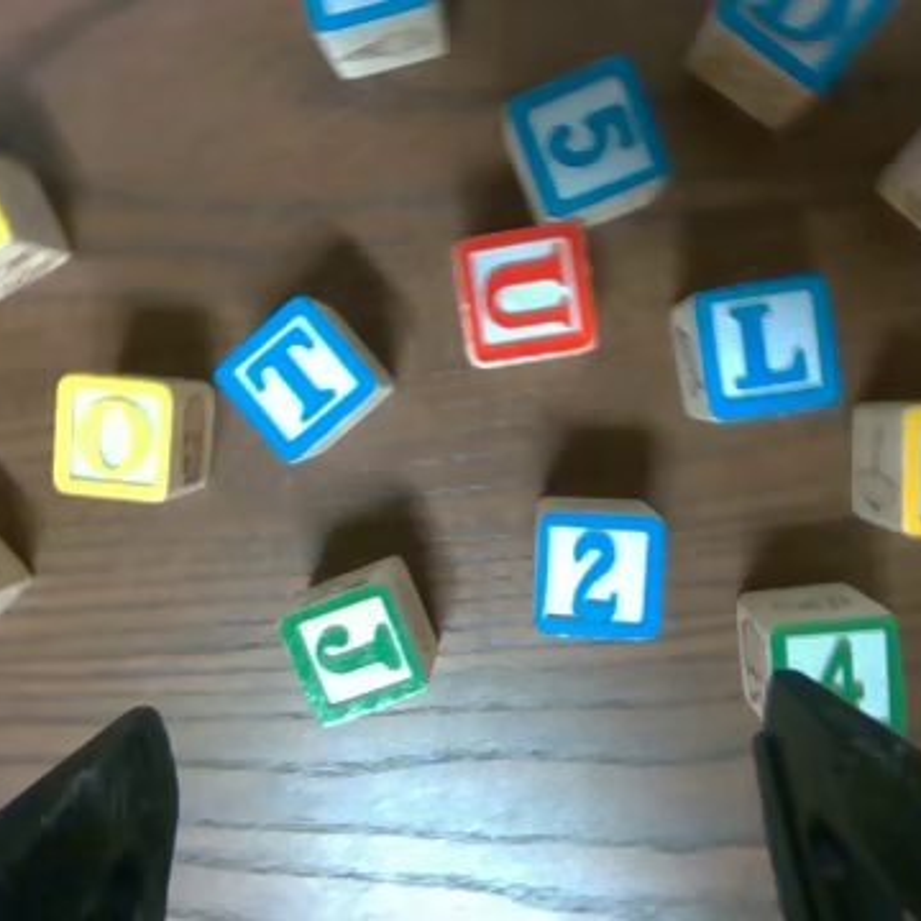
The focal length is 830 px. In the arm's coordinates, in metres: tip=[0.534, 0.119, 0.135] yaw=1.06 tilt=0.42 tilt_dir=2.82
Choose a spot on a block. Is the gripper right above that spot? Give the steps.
Block: at (579, 129)
Where the gripper would land: (484, 572)
Error right in the image ≈ 0.022 m
Error up in the image ≈ 0.108 m
Image right, in the arm's axes = (cos(yaw), sin(yaw)) = (cos(1.06), sin(1.06)) = (0.489, 0.872)
Image up, in the arm's axes = (-sin(yaw), cos(yaw)) = (-0.872, 0.489)
Move = error right * image right + error up * image up = 0.022 * (0.489, 0.872) + 0.108 * (-0.872, 0.489) = (-0.083, 0.072) m
New position = tip + move = (0.534, 0.119) + (-0.083, 0.072) = (0.451, 0.191) m
Distance to move = sqrt((-0.083)^2 + 0.072^2) = 0.110 m
Lined up (within 0.02 m)? 0.110 >= 0.02, so no
